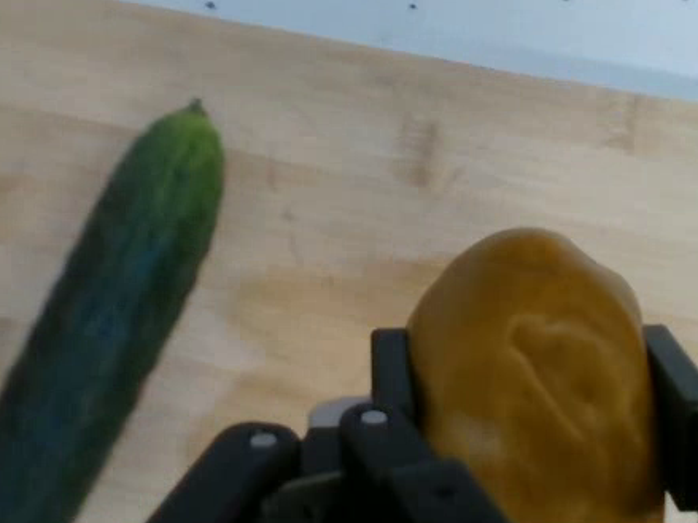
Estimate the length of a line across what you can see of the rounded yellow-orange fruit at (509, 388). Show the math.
Real size ≈ 3.7 cm
Opposite edges: (423, 401), (649, 368)
Size in the image = √((649 - 423)² + (401 - 368)²) = 228 px
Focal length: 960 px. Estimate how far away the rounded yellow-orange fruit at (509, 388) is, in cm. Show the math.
Distance from the camera = focal length × real size / size in the image = 960 × 3.7 / 228 = 15.6 cm
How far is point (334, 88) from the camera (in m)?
0.332
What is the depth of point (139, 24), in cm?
34.4
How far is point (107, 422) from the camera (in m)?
0.298
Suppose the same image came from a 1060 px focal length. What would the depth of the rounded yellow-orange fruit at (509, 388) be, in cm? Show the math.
Distance from the camera = focal length × real size / size in the image = 1060 × 3.7 / 228 = 17.2 cm
